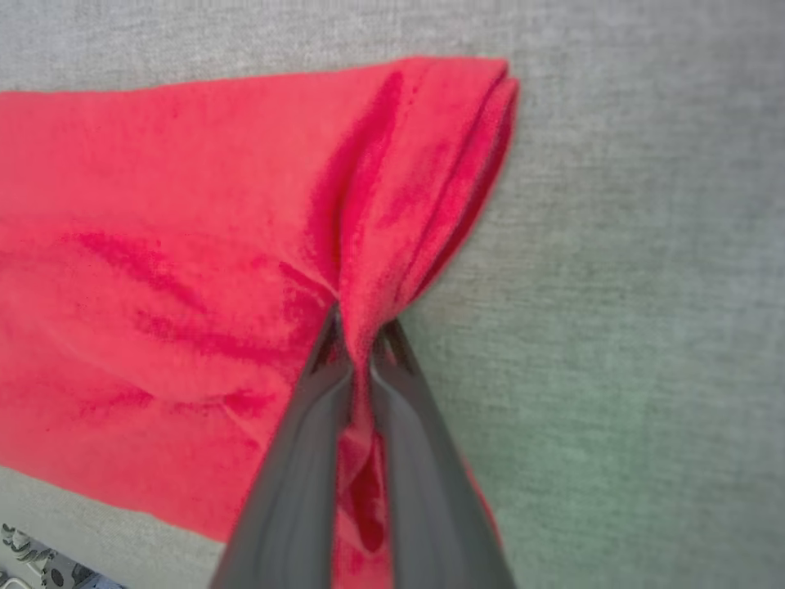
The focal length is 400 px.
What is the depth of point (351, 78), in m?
0.093
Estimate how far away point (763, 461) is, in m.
0.081
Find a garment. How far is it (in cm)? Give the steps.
Location: (105, 244)
Edges: (161, 87), (199, 531)
Size in pixels = √((199 - 161)² + (531 - 87)²) = 446 px
True size ≈ 14.5 cm
Depth = focal length × true size / size in pixels = 400 × 14.5 / 446 = 13.0 cm
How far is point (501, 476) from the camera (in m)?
0.100
